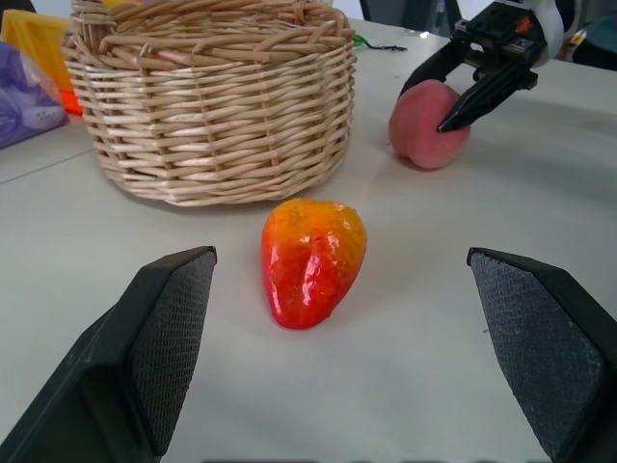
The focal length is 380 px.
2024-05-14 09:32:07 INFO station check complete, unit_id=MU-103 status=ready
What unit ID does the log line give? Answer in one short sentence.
The unit ID in the log line is MU-103.
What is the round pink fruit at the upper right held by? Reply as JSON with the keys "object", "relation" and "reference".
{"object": "round pink fruit", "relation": "held by", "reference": "black robot gripper"}
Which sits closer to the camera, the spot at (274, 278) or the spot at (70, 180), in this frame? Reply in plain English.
Depth-wise, of the spot at (274, 278) and the spot at (70, 180), the nearer is the spot at (274, 278).
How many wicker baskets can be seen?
One basket
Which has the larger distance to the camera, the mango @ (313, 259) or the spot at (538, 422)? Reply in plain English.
Given the mango @ (313, 259) and the spot at (538, 422), the farther one from the lens is the mango @ (313, 259).
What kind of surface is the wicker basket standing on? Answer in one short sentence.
It is standing on a pale, smooth tabletop.
